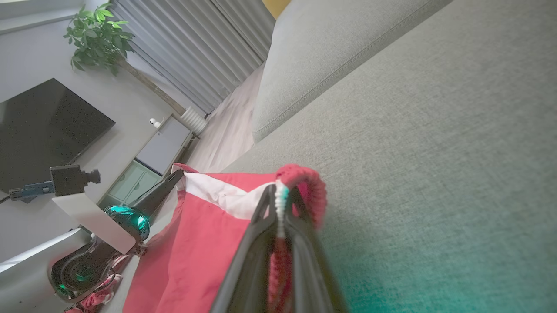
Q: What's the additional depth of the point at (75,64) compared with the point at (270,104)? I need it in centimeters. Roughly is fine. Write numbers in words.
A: One hundred eighty-nine centimetres
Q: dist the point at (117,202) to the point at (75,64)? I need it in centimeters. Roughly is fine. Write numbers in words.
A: One hundred ninety centimetres
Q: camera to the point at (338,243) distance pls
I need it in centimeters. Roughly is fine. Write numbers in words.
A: Thirteen centimetres
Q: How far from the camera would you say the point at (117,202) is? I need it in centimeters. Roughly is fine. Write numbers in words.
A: One hundred eighty-seven centimetres
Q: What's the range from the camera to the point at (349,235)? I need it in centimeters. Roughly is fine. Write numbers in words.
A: Twelve centimetres
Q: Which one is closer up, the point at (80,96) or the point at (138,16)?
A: The point at (80,96)
